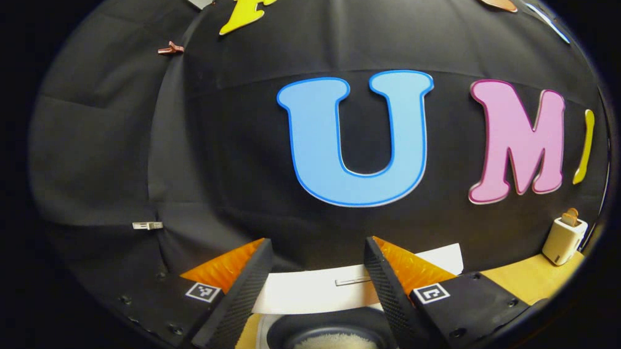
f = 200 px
Operator: I'd like to know which is nearer the camera: the point at (233, 157) or the point at (344, 191).
Robot: the point at (344, 191)
Operator: Is the point at (292, 162) nearer the camera than the point at (171, 250) is?
Robot: yes
Operator: For the log: distance between the point at (171, 250) and the point at (196, 37)?
Robot: 36.9 in
Operator: Of the point at (196, 37) and the point at (260, 135), which one is farther from the camera?
Robot: the point at (196, 37)
Operator: Camera-to-point at (351, 215) range?
Robot: 16.5 in
